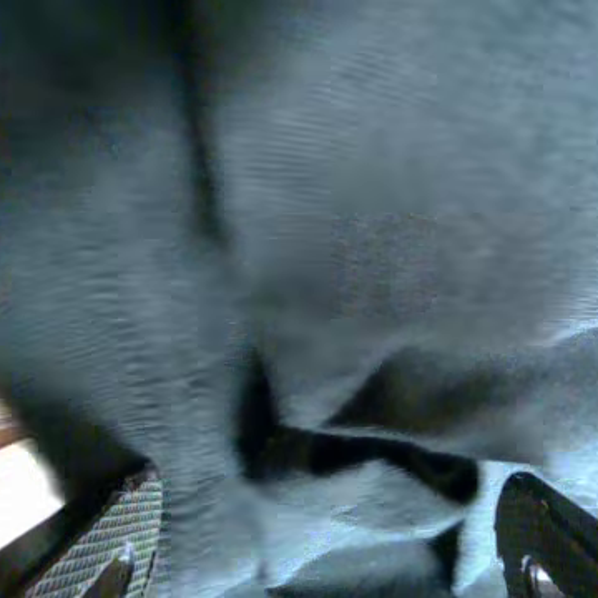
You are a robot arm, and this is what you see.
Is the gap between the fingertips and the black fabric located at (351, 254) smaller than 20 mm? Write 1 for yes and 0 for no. 0
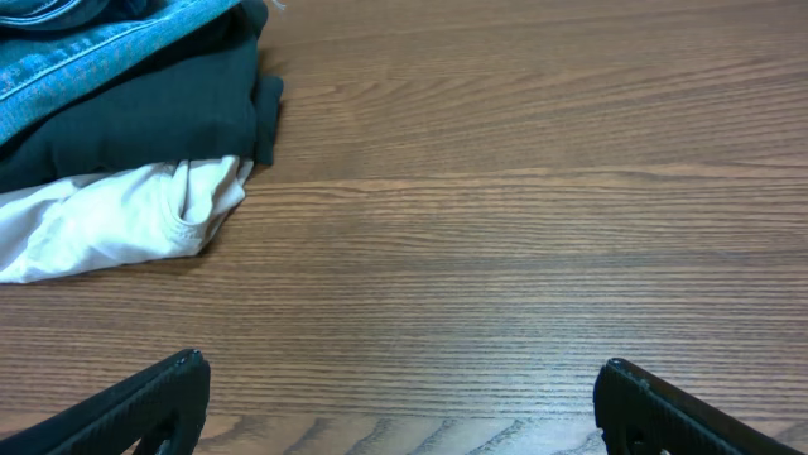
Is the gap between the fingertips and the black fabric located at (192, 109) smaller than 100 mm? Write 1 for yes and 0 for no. 0
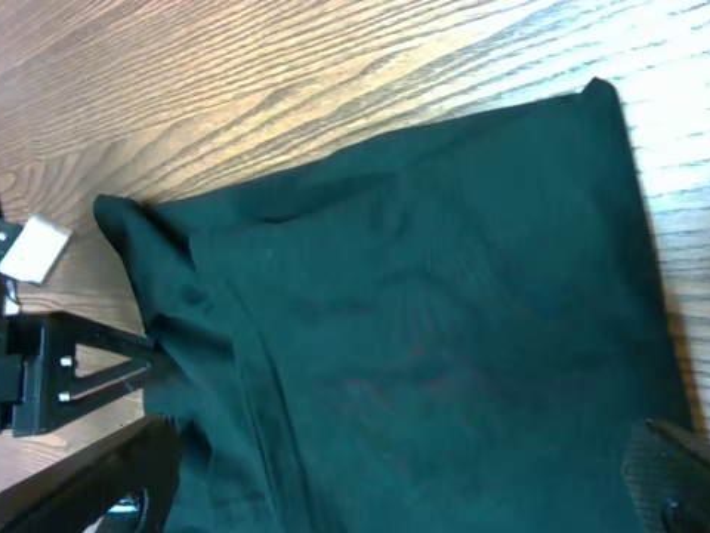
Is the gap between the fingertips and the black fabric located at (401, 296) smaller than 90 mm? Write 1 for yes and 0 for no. 0
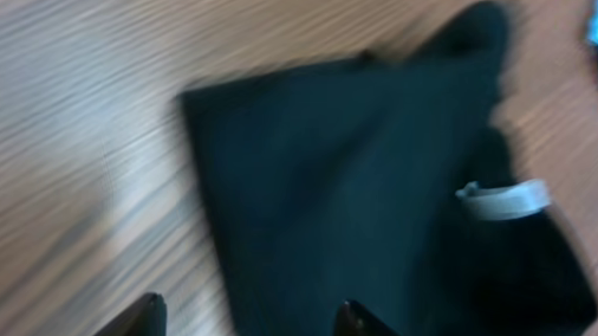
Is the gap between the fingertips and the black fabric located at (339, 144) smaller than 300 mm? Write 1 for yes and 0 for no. 1
